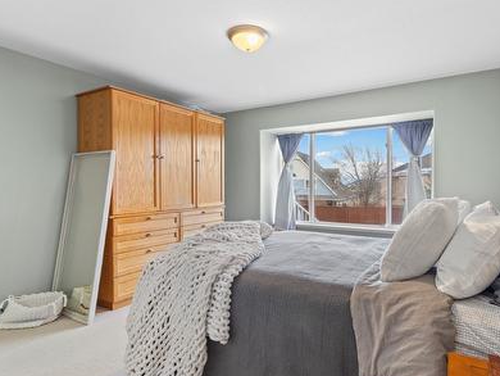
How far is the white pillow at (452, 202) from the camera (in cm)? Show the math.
Edges: (434, 198), (460, 222)
True size ≈ 22.3 cm
Size in pixels = √((460 − 434)² + (222 − 198)²) = 35 px
Focal length ≈ 310 px
Depth = focal length × true size ÷ size in pixels = 310 × 22.3 ÷ 35 = 197.5 cm
